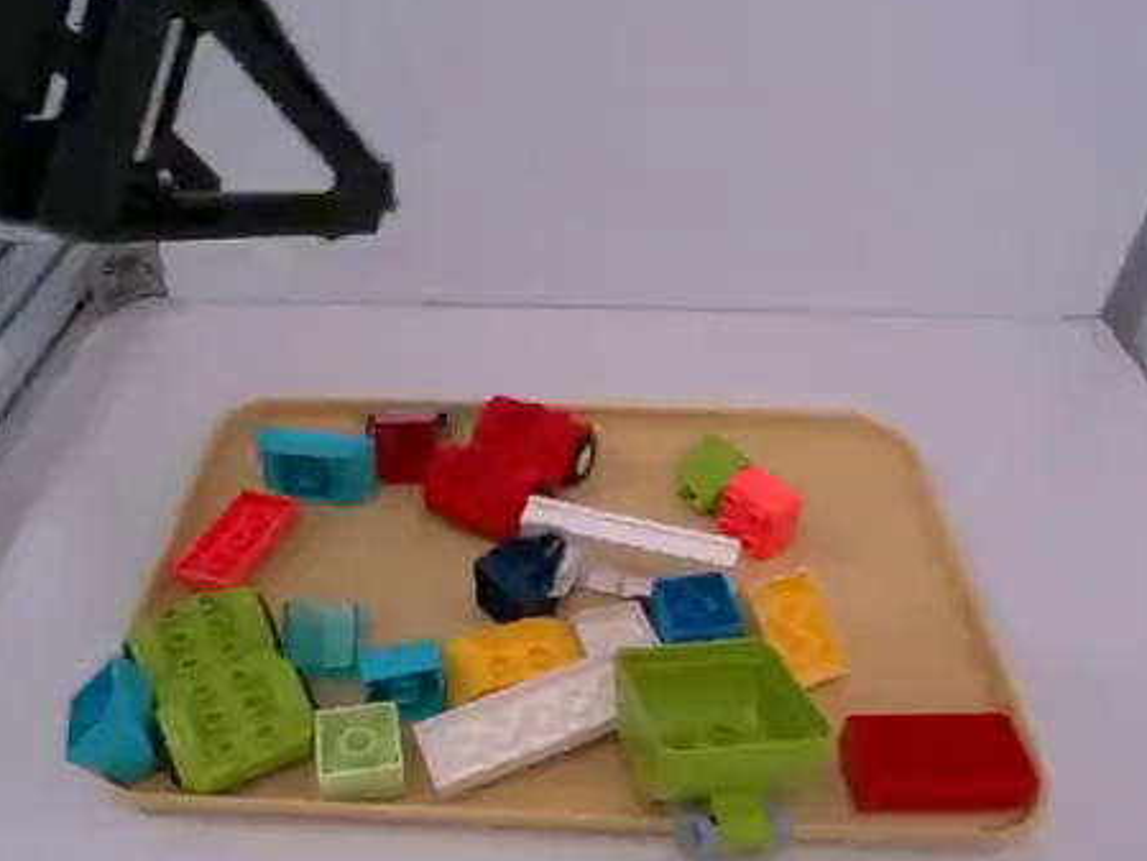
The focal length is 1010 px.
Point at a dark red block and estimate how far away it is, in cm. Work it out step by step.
Location: (936, 760)
Endpoints: (839, 762), (1033, 762)
Apparent size = 1033 - 839 = 194 px
Physical size: about 7.1 cm
Depth = focal length * physical size / apparent size = 1010 * 7.1 / 194 = 37.0 cm
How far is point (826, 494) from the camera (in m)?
0.523
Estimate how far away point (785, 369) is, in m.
0.616
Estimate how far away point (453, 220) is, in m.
0.639
